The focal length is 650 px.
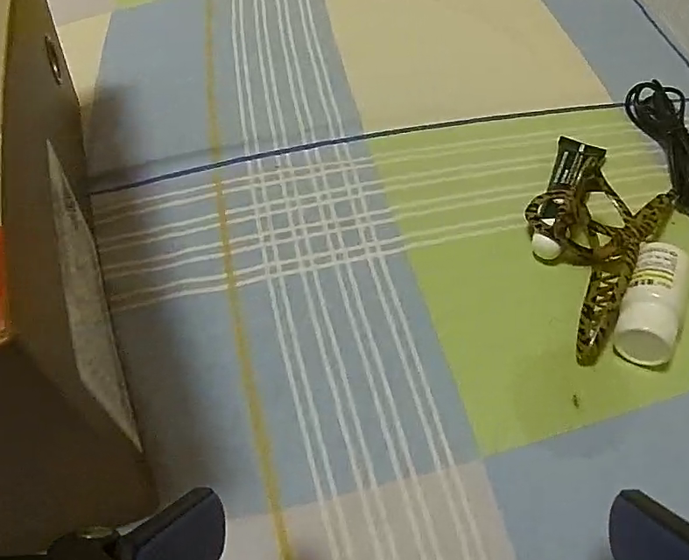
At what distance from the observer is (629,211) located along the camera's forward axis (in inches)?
11.60

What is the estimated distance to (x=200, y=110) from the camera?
344mm

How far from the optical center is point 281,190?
308 millimetres

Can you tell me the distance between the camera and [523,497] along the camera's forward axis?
218mm

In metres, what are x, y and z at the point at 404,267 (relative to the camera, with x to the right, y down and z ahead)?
(0.025, -0.006, 0.280)

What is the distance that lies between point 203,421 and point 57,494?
0.071 meters

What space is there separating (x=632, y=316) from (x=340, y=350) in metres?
0.116

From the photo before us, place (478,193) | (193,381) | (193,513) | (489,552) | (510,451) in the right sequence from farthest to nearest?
(478,193) → (193,381) → (510,451) → (489,552) → (193,513)

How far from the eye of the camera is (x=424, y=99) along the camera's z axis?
346 millimetres

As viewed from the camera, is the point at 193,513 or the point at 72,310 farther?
the point at 72,310

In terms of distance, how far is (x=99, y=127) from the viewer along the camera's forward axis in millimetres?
340

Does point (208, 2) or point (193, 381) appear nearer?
point (193, 381)

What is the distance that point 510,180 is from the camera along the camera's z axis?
310 mm

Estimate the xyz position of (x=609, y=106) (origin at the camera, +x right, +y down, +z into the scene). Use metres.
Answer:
(0.150, -0.103, 0.347)

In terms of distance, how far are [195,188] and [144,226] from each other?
0.102 feet

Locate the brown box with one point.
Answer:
[64, 272]

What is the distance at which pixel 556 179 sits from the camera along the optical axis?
0.984 ft

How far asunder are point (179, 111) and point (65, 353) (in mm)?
216
